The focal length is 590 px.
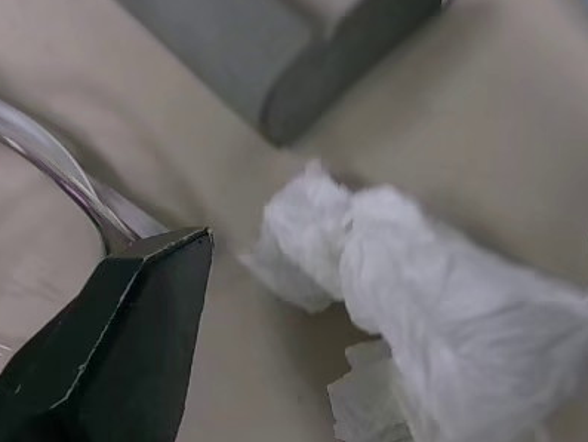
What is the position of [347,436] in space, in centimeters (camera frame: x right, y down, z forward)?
(1.0, 4.0, 11.2)

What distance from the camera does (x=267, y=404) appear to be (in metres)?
0.118

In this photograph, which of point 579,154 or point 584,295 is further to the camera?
point 579,154

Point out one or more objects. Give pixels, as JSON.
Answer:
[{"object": "white tissue wad", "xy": [418, 315]}]

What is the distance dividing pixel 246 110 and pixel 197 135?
0.013 metres

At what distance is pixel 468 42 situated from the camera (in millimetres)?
138

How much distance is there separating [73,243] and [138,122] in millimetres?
32

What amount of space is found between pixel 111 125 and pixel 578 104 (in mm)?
113

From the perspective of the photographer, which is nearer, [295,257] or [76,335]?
[76,335]

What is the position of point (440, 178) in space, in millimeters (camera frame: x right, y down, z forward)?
(33, -10, 129)

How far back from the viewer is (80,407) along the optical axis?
0.062 m

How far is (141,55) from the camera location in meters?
0.150

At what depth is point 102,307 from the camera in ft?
0.234

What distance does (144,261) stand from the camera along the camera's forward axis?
7.9cm

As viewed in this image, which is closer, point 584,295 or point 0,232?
point 584,295

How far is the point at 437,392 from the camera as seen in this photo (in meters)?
0.099

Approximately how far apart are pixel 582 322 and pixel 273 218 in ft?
0.207

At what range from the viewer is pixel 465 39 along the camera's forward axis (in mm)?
138
